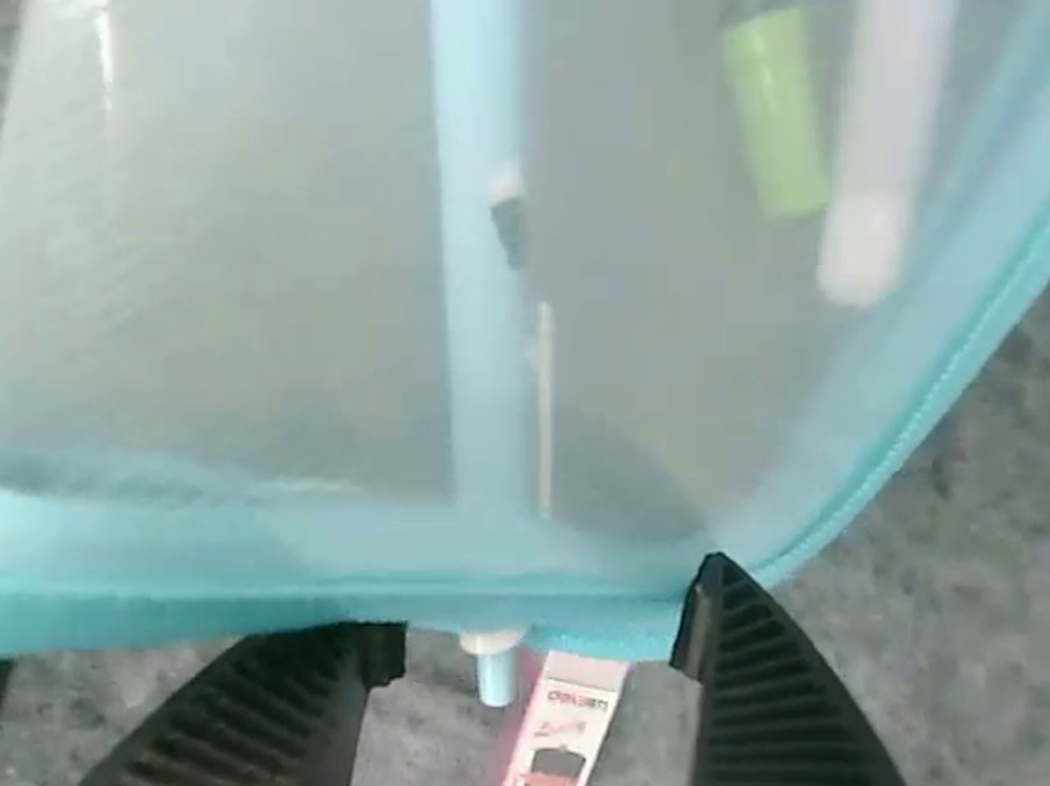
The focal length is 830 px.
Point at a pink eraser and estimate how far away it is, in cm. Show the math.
Position in the image: (577, 691)
Edge pixels: (511, 758), (587, 783)
Size in pixels = sqrt((587 - 511)^2 + (783 - 758)^2) = 80 px
Actual size: about 1.6 cm
Distance = focal length * actual size / size in pixels = 830 * 1.6 / 80 = 16.6 cm
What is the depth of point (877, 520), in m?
0.16
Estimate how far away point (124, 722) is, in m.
0.18
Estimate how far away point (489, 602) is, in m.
0.12
